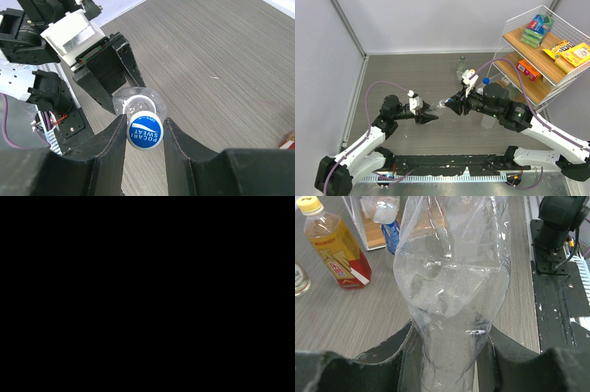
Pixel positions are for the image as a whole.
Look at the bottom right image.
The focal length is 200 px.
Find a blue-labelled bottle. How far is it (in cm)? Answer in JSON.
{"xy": [384, 207], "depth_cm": 33.1}
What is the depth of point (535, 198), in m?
0.636
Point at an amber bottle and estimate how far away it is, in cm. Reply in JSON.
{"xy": [335, 247], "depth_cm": 33.5}
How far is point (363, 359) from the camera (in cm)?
6.7
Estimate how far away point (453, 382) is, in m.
0.101
